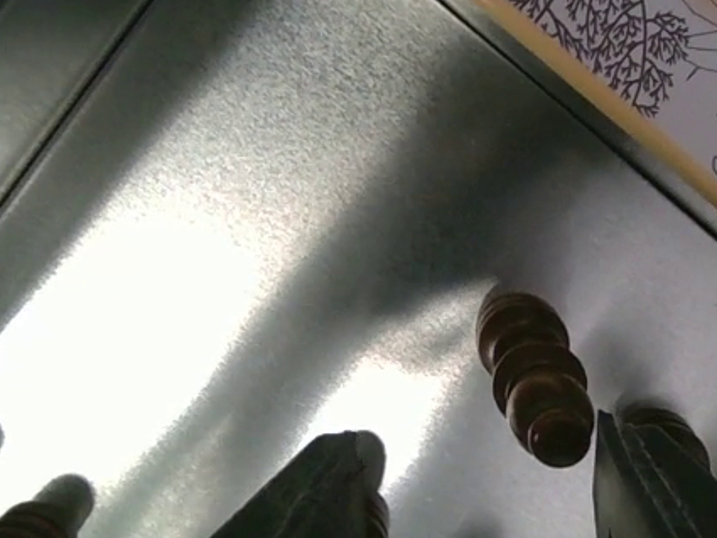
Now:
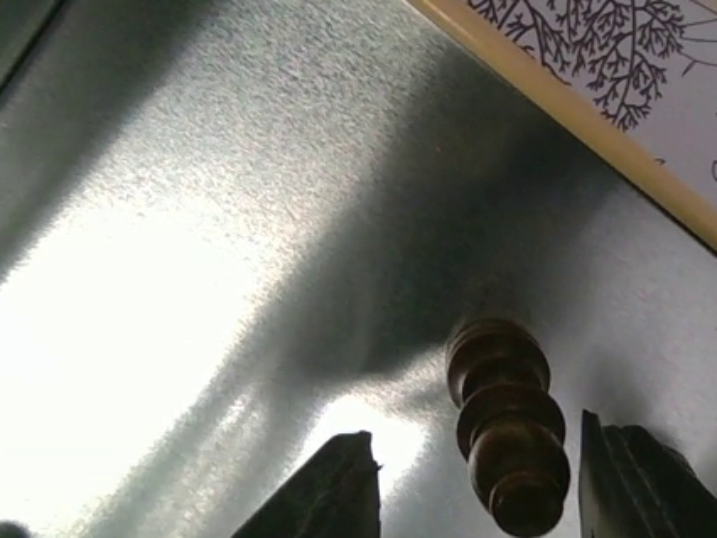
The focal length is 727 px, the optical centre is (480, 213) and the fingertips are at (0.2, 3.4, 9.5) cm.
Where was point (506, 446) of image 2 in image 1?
[539, 391]
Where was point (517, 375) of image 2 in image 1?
[540, 337]
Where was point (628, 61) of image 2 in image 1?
[639, 66]
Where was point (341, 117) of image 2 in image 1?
[388, 112]
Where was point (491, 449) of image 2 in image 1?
[526, 395]
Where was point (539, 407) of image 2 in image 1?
[562, 360]
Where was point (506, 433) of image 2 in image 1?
[537, 382]
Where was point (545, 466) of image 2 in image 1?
[574, 405]
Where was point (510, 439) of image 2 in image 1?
[541, 386]
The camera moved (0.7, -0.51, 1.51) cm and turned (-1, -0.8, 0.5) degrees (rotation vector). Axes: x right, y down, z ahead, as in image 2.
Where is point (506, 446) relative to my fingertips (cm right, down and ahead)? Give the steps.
Same point in image 1: (539, 391)
Lens distortion: small
Without the rotation = (539, 391) rotated by (1, 0.8, -0.5) degrees = (550, 377)
Shift in y = 377 − 446 = -69 px
Pixels from centre = 377 − 213 = 164 px
Depth = (focal length × move down − pixels from centre × move ahead) ÷ shift = (727 × (-0.51) − 164 × 1.51) ÷ (-69) = (-370.77 − 247.64) ÷ (-69) = -618.41 ÷ (-69) = 9.0 cm
Right of the camera = (x − centre x) × depth ÷ focal length = (506 − 480) × 9.0 ÷ 727 = 0.3 cm
Down from the camera = (y − centre y) × depth ÷ focal length = (446 − 213) × 9.0 ÷ 727 = 2.9 cm
Offset = (right, down, depth) − fingertips = (0.3, 2.9, 9.0) − (0.2, 3.4, 9.5) = (0.1, -0.5, -0.5) cm
Between the fingers? yes
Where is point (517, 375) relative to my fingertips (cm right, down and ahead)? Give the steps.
Same point in image 1: (540, 337)
Lens distortion: small
Without the rotation = (540, 337) rotated by (1, 0.8, -0.5) degrees = (551, 324)
Shift in y = 324 − 375 = -51 px
Pixels from centre = 324 − 213 = 111 px
Depth = (focal length × move down − pixels from centre × move ahead) ÷ shift = (727 × (-0.51) − 111 × 1.51) ÷ (-51) = (-370.77 − 167.61) ÷ (-51) = -538.38 ÷ (-51) = 10.6 cm
Right of the camera = (x − centre x) × depth ÷ focal length = (517 − 480) × 10.6 ÷ 727 = 0.5 cm
Down from the camera = (y − centre y) × depth ÷ focal length = (375 − 213) × 10.6 ÷ 727 = 2.4 cm
Offset = (right, down, depth) − fingertips = (0.5, 2.4, 10.6) − (0.2, 3.4, 9.5) = (0.3, -1.0, 1.1) cm
Between the fingers? maybe
